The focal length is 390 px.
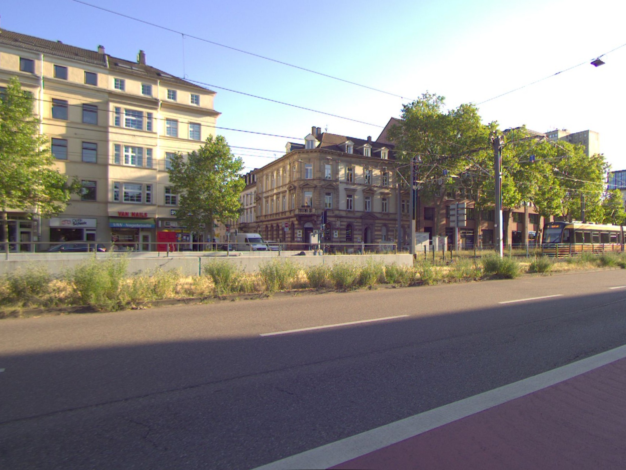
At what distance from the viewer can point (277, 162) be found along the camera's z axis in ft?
192

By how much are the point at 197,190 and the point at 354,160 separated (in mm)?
26553

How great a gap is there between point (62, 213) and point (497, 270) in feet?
119

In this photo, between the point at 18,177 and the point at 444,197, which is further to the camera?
the point at 444,197

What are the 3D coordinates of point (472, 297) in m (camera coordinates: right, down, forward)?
(3.95, 1.49, 9.32)

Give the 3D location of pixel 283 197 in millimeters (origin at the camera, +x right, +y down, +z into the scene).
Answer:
(-4142, -5192, 56310)

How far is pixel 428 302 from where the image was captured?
8.54 meters

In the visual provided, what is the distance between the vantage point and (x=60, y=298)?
7.54 metres

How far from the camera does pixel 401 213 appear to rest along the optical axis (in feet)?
192

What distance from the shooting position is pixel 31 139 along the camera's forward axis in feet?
93.1

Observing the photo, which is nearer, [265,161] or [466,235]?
[265,161]

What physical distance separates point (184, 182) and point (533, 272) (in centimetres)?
2962

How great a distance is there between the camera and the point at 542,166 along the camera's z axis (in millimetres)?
50932

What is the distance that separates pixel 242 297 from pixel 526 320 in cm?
580

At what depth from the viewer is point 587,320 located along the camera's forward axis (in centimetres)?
687

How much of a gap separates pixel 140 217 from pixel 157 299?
33.4 metres

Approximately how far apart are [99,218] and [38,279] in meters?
33.2

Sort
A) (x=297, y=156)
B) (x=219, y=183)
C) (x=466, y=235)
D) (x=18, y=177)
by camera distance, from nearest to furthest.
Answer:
1. (x=18, y=177)
2. (x=219, y=183)
3. (x=297, y=156)
4. (x=466, y=235)

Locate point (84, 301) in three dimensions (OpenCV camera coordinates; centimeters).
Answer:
(-432, 121, 753)

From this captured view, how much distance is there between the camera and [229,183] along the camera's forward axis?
34968 mm

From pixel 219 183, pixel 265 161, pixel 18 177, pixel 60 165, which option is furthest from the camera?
pixel 265 161

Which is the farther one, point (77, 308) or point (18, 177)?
point (18, 177)

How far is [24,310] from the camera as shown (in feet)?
22.4
